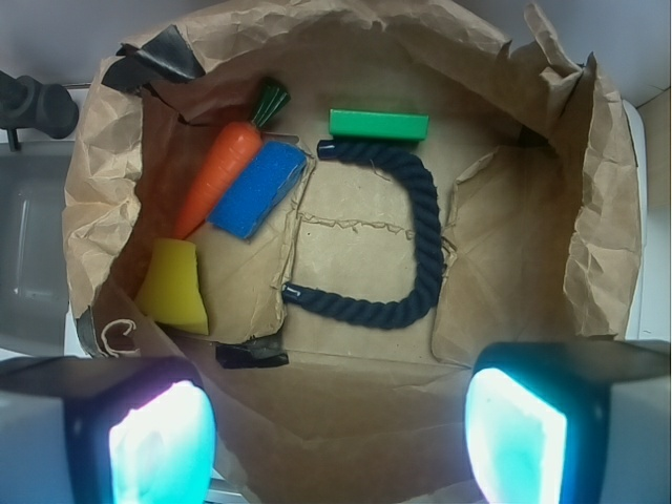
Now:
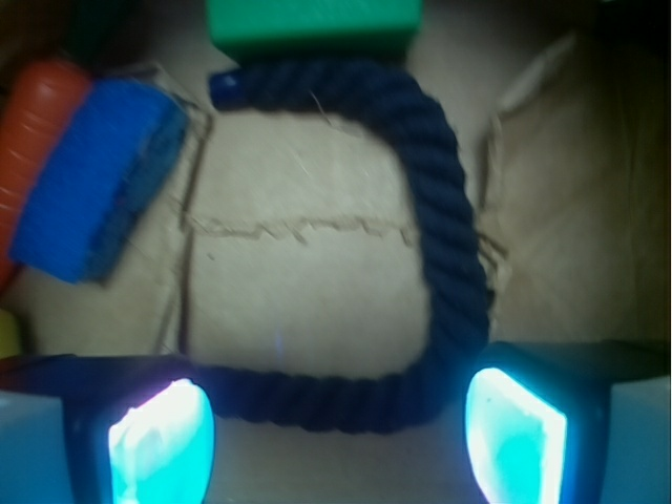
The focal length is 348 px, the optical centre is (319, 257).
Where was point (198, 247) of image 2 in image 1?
[302, 228]
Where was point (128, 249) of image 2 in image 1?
[265, 224]
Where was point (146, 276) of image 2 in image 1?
[273, 239]
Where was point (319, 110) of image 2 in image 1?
[372, 167]
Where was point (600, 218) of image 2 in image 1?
[505, 237]
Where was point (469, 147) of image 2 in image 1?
[444, 195]
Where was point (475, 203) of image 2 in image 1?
[443, 222]
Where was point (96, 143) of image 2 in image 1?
[265, 171]
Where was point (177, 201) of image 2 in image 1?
[296, 203]
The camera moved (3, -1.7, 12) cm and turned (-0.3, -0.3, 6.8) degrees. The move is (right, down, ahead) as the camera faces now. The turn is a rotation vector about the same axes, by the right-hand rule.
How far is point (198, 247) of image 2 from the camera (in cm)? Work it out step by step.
In image 1: (302, 228)
Lens distortion: small
Without the rotation = (302, 228) rotated by (0.3, 0.3, -6.8) degrees = (300, 228)
Shift in x = 300 - 198 = 102 px
Pixels from centre = 300 - 319 = -19 px
Depth = (focal length * move right - pixels from centre * move ahead) / shift = (348 * 3 - (-19) * 12) / 102 = (1044 - (-228)) / 102 = 1272 / 102 = 12.5 cm
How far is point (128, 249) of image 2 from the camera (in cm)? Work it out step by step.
In image 1: (265, 224)
Lens distortion: small
Without the rotation = (265, 224) rotated by (0.3, 0.3, -6.8) degrees = (263, 229)
Shift in x = 263 - 128 = 135 px
Pixels from centre = 263 - 319 = -56 px
Depth = (focal length * move right - pixels from centre * move ahead) / shift = (348 * 3 - (-56) * 12) / 135 = (1044 - (-672)) / 135 = 1716 / 135 = 12.7 cm
